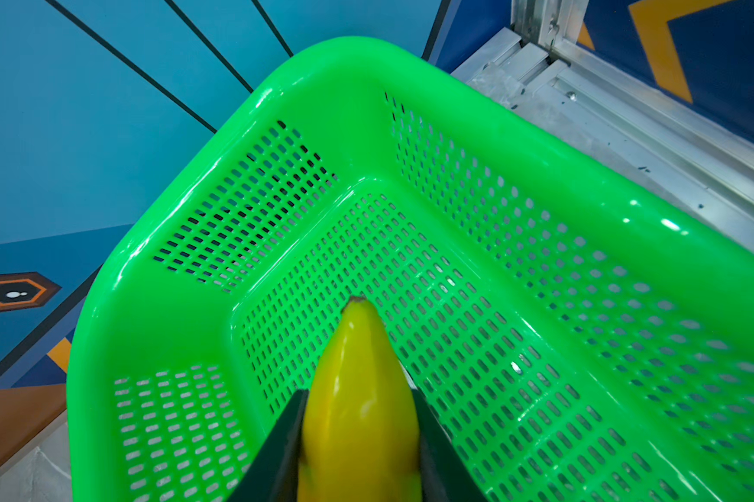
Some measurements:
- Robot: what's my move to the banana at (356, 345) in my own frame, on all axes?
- left: 1 millimeter / up: 26 millimeters / back: 2 millimeters
